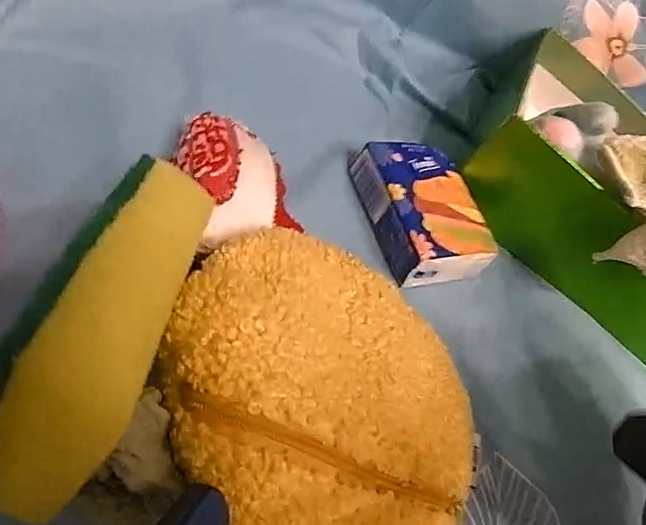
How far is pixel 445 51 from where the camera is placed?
1.248ft

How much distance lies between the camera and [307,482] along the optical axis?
112 millimetres

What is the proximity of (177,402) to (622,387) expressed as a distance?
260mm

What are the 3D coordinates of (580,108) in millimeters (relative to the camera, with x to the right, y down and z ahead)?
(156, -105, 276)

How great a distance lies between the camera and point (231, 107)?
25.0 centimetres

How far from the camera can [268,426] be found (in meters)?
0.114

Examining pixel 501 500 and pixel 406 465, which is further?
pixel 501 500

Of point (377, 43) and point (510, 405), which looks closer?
point (510, 405)

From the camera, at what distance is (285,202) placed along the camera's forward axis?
0.229 m

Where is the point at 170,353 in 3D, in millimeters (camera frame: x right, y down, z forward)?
(-41, 22, 127)

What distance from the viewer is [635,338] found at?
268mm

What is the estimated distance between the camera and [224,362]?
0.122 metres

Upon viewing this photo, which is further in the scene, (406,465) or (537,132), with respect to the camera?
(537,132)

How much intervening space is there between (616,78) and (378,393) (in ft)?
1.229

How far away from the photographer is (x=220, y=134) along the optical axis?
0.194 metres

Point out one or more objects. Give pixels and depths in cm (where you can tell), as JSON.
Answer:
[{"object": "yellow-and-green sponge", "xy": [83, 344]}, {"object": "red-and-white soft toy", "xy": [234, 174], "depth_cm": 18.0}, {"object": "fuzzy yellow zip pouch", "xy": [311, 409], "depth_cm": 12.3}]

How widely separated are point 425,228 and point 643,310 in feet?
0.502

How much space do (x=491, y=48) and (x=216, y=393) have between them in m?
0.363
